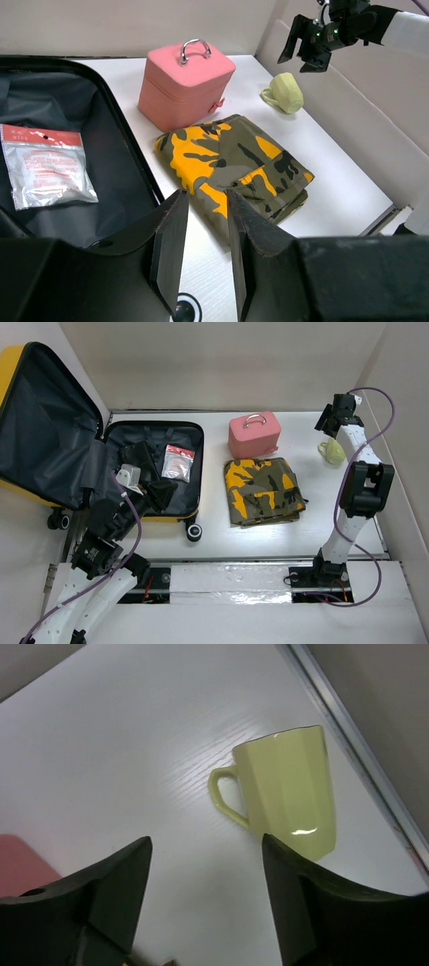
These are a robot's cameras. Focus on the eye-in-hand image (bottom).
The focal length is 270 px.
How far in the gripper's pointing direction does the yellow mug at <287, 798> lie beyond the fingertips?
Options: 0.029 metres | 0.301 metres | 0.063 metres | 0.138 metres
0.063 metres
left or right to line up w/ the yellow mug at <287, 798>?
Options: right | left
right
